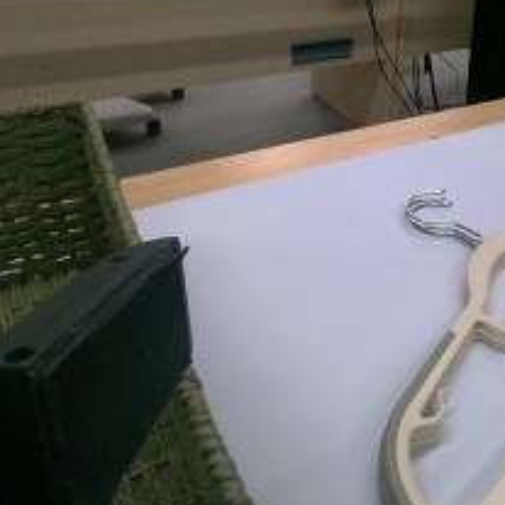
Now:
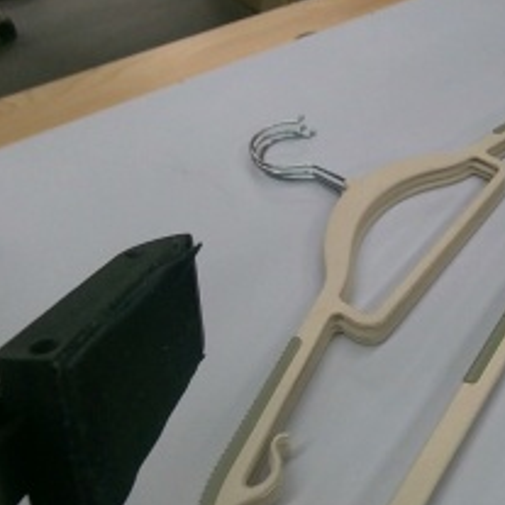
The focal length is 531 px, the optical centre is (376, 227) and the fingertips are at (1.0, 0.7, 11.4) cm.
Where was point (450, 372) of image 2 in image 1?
out of view
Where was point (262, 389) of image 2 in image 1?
[428, 360]
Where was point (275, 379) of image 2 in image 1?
[437, 356]
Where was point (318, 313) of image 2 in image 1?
[466, 319]
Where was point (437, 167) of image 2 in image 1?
out of view
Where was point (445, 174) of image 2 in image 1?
out of view
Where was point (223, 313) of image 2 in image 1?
[390, 314]
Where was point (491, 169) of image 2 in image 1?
out of view
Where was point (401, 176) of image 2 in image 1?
out of view
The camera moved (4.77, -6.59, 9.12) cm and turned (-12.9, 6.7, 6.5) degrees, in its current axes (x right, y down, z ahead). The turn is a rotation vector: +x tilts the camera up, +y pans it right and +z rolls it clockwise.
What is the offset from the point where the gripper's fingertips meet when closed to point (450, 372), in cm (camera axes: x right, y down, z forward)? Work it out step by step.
In image 1: out of view, so can't triangulate
Depth by eye ~ 25.4 cm
Right of the camera = (x - centre x) * depth / focal length = (450 - 376) * 25.4 / 531 = 3.5 cm
Down from the camera = (y - centre y) * depth / focal length = (372 - 227) * 25.4 / 531 = 6.9 cm
From the fingertips = (right, down, depth) - fingertips = (3.5, 6.9, 25.4) - (1.0, 0.7, 11.4) = (2.5, 6.2, 14.0) cm
Would the fingertips close on that exact spot? no
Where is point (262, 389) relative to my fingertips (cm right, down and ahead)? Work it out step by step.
In image 1: (428, 360)
Lens distortion: small
Corrected for the turn = (428, 360) rotated by (12.9, -6.7, -6.5) degrees = (373, 235)
Shift in y = 235 - 389 = -154 px
Pixels from centre = 235 - 227 = 8 px
Depth = (focal length * move down - pixels from centre * move ahead) / shift = (531 * (-6.59) - 8 * 9.12) / (-154) = (-3499.29 - 72.96) / (-154) = -3572.25 / (-154) = 23.2 cm
Right of the camera = (x - centre x) * depth / focal length = (262 - 376) * 23.2 / 531 = -5.0 cm
Down from the camera = (y - centre y) * depth / focal length = (389 - 227) * 23.2 / 531 = 7.1 cm
From the fingertips = (right, down, depth) - fingertips = (-5.0, 7.1, 23.2) - (1.0, 0.7, 11.4) = (-6.0, 6.4, 11.8) cm
Would the fingertips close on that exact spot? no
